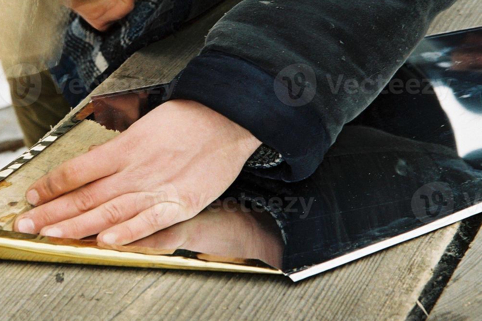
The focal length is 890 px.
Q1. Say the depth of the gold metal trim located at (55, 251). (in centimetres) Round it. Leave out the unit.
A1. 63

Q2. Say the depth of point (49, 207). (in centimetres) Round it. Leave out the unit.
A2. 66

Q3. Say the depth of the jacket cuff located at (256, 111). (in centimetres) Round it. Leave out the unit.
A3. 66

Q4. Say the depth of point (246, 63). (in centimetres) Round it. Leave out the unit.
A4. 67

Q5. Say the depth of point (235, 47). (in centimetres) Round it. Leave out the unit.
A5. 67

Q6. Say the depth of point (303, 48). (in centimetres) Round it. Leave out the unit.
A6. 67

